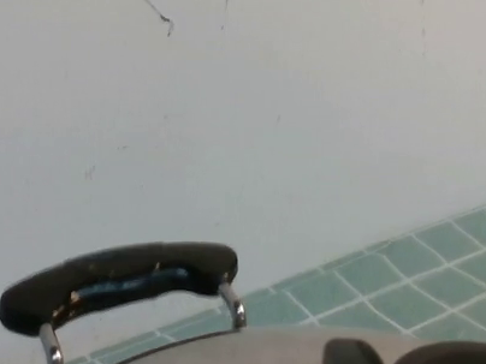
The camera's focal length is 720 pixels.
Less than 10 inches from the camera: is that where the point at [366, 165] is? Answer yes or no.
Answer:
No.
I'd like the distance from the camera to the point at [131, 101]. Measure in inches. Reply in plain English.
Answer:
Somewhere near 14.6 inches.
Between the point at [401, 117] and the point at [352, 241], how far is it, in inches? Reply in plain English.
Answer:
Close to 3.8 inches.
